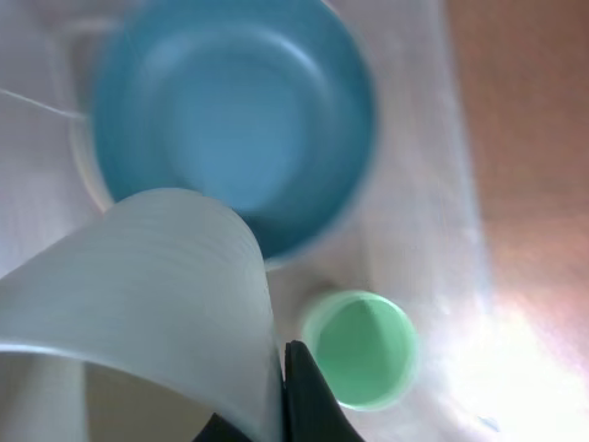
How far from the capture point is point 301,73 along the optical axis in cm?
30.9

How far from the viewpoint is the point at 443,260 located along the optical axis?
381 millimetres

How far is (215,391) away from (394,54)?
1.241 feet

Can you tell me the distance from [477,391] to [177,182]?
1.116 ft

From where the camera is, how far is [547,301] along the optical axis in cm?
39.8

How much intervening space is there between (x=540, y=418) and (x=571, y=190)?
0.227 meters

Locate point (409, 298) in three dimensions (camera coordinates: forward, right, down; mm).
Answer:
(375, 107, 73)

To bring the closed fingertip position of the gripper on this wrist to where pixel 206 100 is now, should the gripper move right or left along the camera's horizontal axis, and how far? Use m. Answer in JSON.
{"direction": "left", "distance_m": 0.066}

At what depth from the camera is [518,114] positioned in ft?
1.295

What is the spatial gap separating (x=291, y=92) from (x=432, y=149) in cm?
15.0

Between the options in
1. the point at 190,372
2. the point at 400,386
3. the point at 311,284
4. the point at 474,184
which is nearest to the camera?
the point at 190,372

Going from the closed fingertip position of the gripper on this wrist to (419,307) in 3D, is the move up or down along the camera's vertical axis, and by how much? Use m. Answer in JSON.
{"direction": "down", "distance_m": 0.047}

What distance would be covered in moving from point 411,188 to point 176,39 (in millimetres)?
238

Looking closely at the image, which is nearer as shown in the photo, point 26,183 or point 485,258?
point 26,183

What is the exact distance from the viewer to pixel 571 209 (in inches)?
15.86

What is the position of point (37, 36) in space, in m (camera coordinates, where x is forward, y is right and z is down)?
(0.324, -0.216, -0.155)

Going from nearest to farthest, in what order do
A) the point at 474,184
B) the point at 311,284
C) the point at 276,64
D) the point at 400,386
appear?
the point at 400,386
the point at 276,64
the point at 311,284
the point at 474,184

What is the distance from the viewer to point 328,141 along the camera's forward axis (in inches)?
12.30

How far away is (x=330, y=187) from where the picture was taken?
1.001ft

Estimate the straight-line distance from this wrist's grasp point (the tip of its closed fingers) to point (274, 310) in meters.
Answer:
0.263

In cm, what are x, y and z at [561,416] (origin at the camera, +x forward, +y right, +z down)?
(40.0, 26.5, 19.4)

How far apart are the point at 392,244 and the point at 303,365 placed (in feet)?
1.006

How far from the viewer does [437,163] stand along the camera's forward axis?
380mm

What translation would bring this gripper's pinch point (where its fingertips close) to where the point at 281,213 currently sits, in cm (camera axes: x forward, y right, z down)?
(22.8, -0.7, -4.0)

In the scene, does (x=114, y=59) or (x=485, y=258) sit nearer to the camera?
(x=114, y=59)

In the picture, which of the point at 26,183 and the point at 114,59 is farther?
the point at 26,183

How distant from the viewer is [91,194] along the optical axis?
33.0cm
